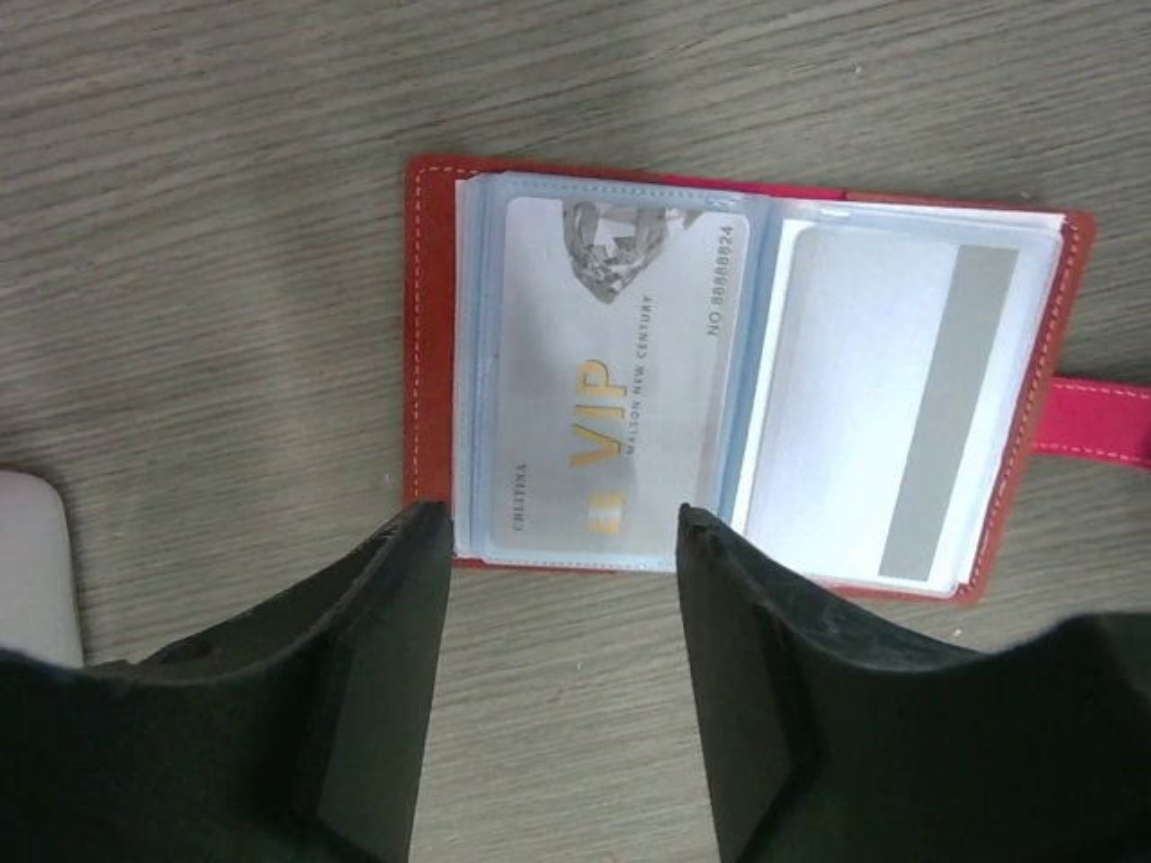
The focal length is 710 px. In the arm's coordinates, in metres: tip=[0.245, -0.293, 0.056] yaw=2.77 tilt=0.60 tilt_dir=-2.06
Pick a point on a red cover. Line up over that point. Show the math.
Red cover: at (434, 175)
Going straight down, the gripper lands at: (554, 477)
Gap right in the image ≈ -0.026 m
Gap up in the image ≈ 0.072 m
Image right, in the arm's axes = (cos(yaw), sin(yaw)) = (cos(2.77), sin(2.77)) = (-0.932, 0.363)
Image up, in the arm's axes = (-sin(yaw), cos(yaw)) = (-0.363, -0.932)
Move = gap right × image right + gap up × image up = -0.026 × (-0.932, 0.363) + 0.072 × (-0.363, -0.932) = (-0.002, -0.077) m
Target = tip + move = (0.245, -0.293) + (-0.002, -0.077) = (0.243, -0.370) m
Distance to move = √((-0.002)² + (-0.077)²) = 0.077 m
Lined up already (within 0.02 m)? 0.077 ≥ 0.02, so no
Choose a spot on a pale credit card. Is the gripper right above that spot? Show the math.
Pale credit card: at (621, 292)
Going straight down, the gripper lands at: (554, 477)
Gap right in the image ≈ 0.015 m
Gap up in the image ≈ 0.046 m
Image right, in the arm's axes = (cos(yaw), sin(yaw)) = (cos(2.77), sin(2.77)) = (-0.932, 0.363)
Image up, in the arm's axes = (-sin(yaw), cos(yaw)) = (-0.363, -0.932)
Move = gap right × image right + gap up × image up = 0.015 × (-0.932, 0.363) + 0.046 × (-0.363, -0.932) = (-0.031, -0.037) m
Target = tip + move = (0.245, -0.293) + (-0.031, -0.037) = (0.214, -0.330) m
Distance to move = √((-0.031)² + (-0.037)²) = 0.048 m
Lined up (within 0.02 m)? 0.048 ≥ 0.02, so no
